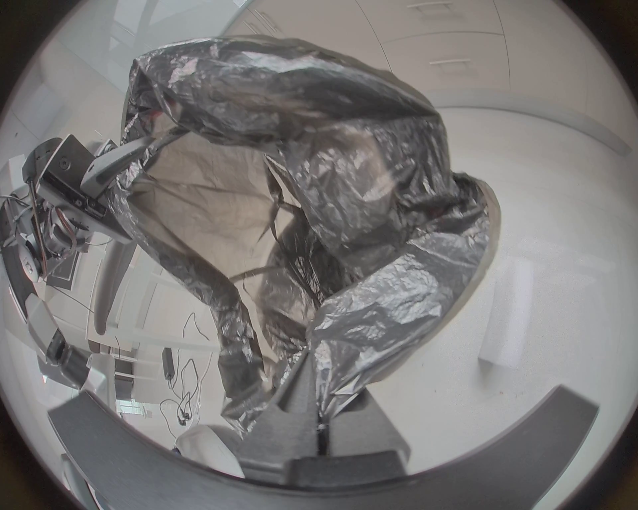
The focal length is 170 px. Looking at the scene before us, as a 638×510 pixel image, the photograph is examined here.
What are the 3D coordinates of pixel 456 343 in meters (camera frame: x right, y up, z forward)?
(0.257, -0.166, 0.247)

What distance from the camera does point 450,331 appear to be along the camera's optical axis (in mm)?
265

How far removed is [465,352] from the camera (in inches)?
9.12

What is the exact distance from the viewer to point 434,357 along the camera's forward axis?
25.9 cm

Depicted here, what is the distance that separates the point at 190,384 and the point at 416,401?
94.0cm

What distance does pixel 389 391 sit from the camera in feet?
0.882

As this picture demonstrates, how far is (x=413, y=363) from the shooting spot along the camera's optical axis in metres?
0.273

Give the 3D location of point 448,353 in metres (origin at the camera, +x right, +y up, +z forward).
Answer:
(0.242, -0.183, 0.248)

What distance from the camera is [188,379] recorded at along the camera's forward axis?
60.3 cm

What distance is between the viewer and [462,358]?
229 millimetres

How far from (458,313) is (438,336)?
59 mm

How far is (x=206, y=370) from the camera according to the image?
570mm

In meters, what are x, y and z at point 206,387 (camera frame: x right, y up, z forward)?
(-0.480, -0.561, 0.532)

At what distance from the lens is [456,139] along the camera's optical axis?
1.348 feet
